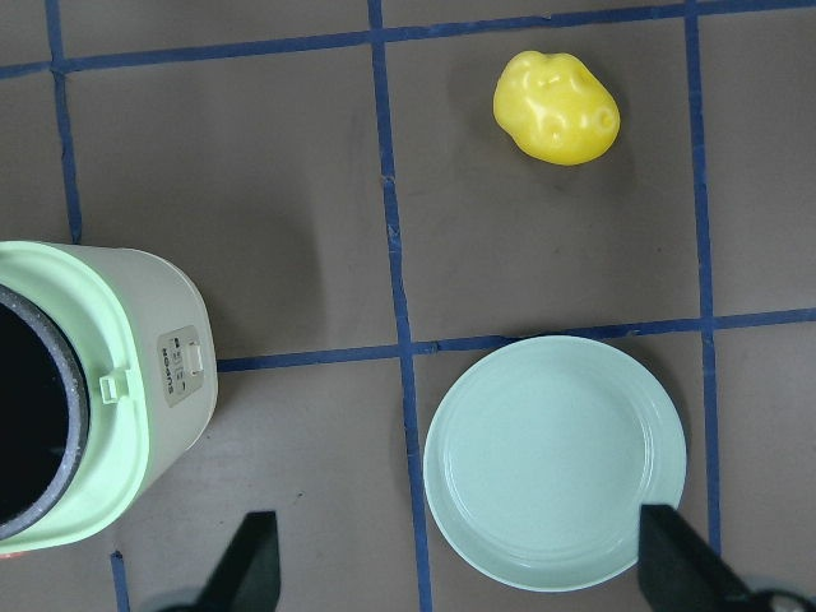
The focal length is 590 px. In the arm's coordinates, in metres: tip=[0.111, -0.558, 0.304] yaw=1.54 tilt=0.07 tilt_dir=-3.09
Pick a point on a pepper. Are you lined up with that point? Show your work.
Pepper: pixel (553, 107)
Going straight down, the gripper lands at: (430, 369)
Gap right in the image: about 0.086 m
Gap up in the image: about 0.189 m
Image right, in the arm's axes = (cos(yaw), sin(yaw)) = (cos(1.54), sin(1.54)) = (0.031, 1.000)
Image up, in the arm's axes = (-sin(yaw), cos(yaw)) = (-1.000, 0.031)
Move = gap right * image right + gap up * image up = 0.086 * (0.031, 1.000) + 0.189 * (-1.000, 0.031) = (-0.186, 0.092) m
Goal = tip + move = (0.111, -0.558) + (-0.186, 0.092) = (-0.075, -0.466) m
Length of the move = sqrt((-0.186)^2 + 0.092^2) = 0.208 m
Lined up (within 0.02 m)? 0.208 >= 0.02, so no
